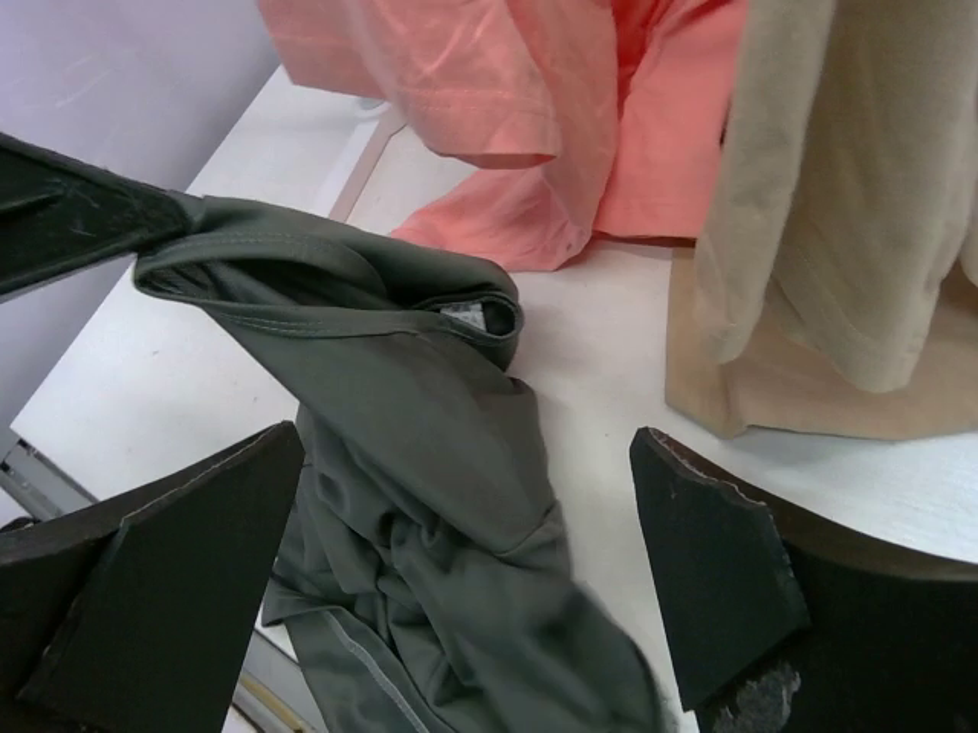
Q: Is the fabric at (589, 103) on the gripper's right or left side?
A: right
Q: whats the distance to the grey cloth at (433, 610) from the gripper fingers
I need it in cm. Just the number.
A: 16.3
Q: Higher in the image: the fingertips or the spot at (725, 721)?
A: the fingertips
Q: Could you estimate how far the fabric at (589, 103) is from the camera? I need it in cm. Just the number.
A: 33.6
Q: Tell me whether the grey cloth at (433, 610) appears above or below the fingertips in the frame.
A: below
